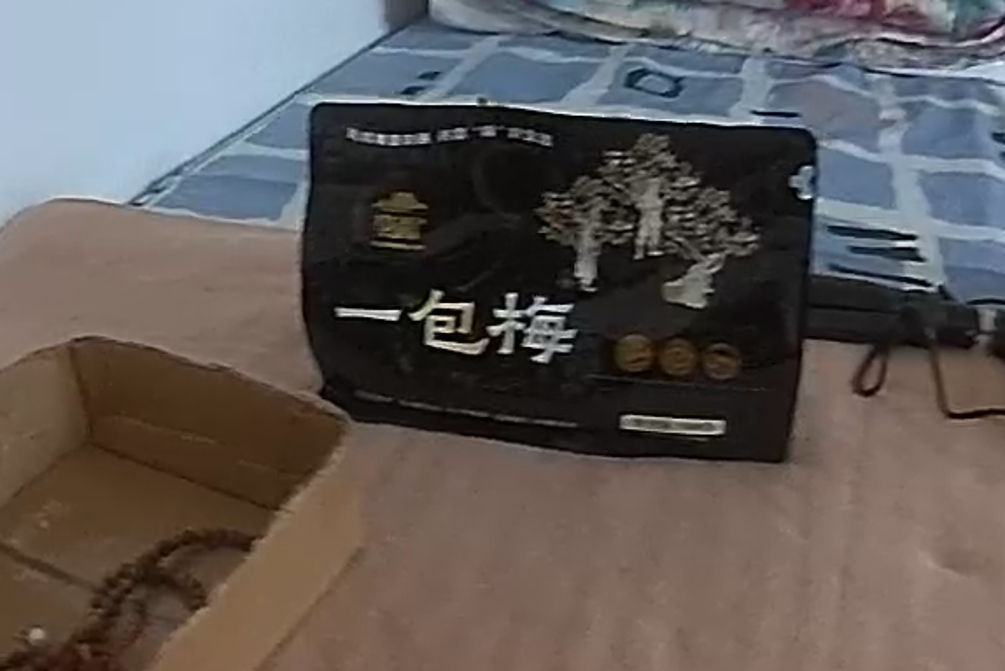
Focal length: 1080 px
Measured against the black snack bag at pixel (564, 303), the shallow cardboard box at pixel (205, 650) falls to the left in the image.
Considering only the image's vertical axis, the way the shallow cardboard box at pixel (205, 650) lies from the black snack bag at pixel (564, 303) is down.
